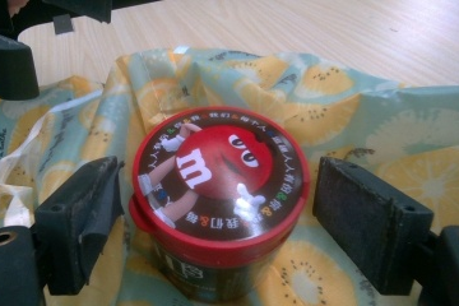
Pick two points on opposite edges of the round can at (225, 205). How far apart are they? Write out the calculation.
Actual size: about 5.3 cm
Opposite edges: (138, 150), (282, 242)
Apparent size = sqrt((282 - 138)^2 + (242 - 150)^2) = 171 px
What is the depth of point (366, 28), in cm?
30.6
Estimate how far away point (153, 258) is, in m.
0.12
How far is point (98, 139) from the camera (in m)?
0.11
